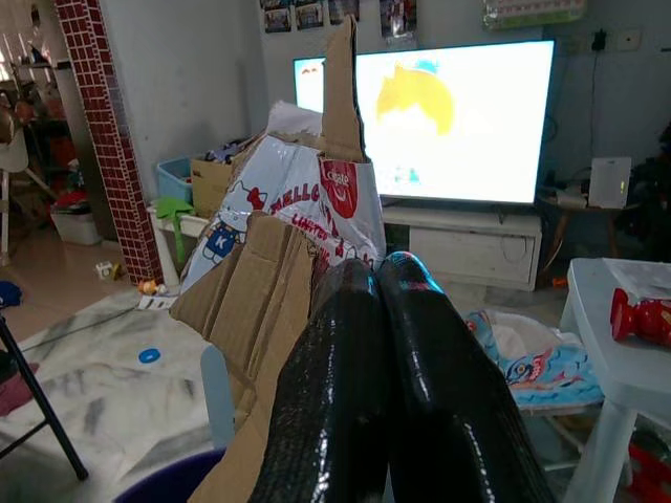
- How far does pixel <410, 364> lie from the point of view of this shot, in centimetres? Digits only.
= 6.3
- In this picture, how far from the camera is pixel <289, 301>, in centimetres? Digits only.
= 15.0
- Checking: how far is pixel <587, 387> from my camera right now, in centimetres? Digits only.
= 74.2
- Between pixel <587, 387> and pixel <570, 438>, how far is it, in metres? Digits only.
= 0.406
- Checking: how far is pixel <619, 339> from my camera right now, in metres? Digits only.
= 0.743
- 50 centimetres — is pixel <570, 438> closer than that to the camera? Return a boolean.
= False
